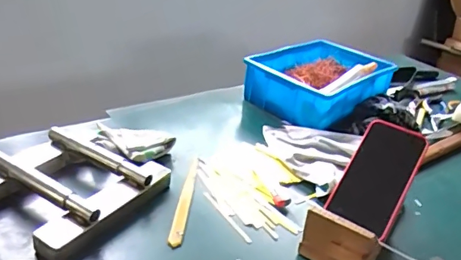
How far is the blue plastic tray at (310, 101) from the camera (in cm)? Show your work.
Edges: (243, 57), (368, 98)
Actual size across the line of sight: about 27.2 cm
Apparent size = sqrt((368 - 243)^2 + (98 - 57)^2) = 132 px
Focal length: about 470 px
Distance from the camera = focal length * actual size / apparent size = 470 * 27.2 / 132 = 96.8 cm
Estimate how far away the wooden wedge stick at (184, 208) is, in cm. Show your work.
Edges: (195, 158), (172, 248)
Actual size across the line of sight: about 12.7 cm
Apparent size = sqrt((195 - 172)^2 + (248 - 158)^2) = 93 px
Distance from the camera = focal length * actual size / apparent size = 470 * 12.7 / 93 = 64.2 cm
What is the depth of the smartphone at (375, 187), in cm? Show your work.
Edges: (407, 129), (354, 223)
Actual size across the line of sight: about 14.0 cm
Apparent size = sqrt((407 - 354)^2 + (223 - 129)^2) = 108 px
Distance from the camera = focal length * actual size / apparent size = 470 * 14.0 / 108 = 60.9 cm
